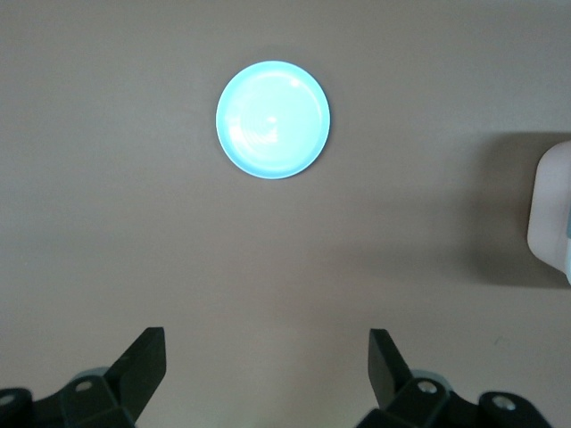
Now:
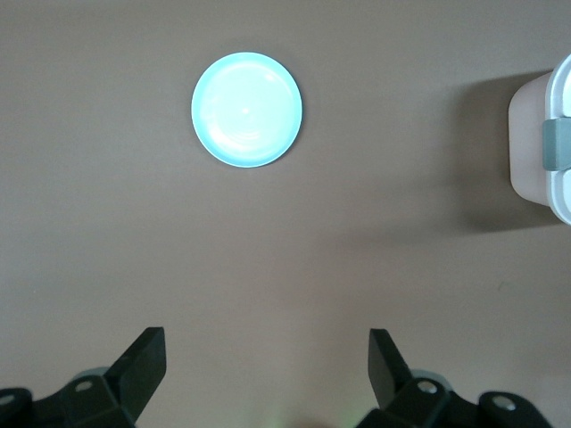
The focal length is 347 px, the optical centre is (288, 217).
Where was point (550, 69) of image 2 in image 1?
out of view
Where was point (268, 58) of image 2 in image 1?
[303, 71]
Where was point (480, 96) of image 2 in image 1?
[511, 147]
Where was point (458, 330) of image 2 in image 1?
[446, 377]
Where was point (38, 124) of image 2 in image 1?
[60, 97]
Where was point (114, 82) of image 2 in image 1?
[144, 68]
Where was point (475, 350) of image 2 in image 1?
hidden
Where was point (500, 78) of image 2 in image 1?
[534, 133]
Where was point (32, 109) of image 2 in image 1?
[57, 81]
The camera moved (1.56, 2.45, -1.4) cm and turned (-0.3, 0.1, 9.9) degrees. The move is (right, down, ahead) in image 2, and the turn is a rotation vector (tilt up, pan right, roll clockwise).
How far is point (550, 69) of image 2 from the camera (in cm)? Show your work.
Match in image 1: out of view, so can't triangulate
Depth ≈ 55.6 cm
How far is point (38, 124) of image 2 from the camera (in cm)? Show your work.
Match in image 1: (60, 97)
Lens distortion: small
With the camera's turn undone = (60, 97) rotated by (0.3, -0.1, -9.9) degrees = (41, 136)
Parallax in y = 136 - 124 = 12 px
Pixels from centre = 136 - 217 = -81 px
Depth = (focal length · move down - pixels from centre · move ahead) / parallax = (347 · 2.45 - (-81) · (-1.4)) / 12 = (850.15 - 113.4) / 12 = 736.75 / 12 = 61.4 cm
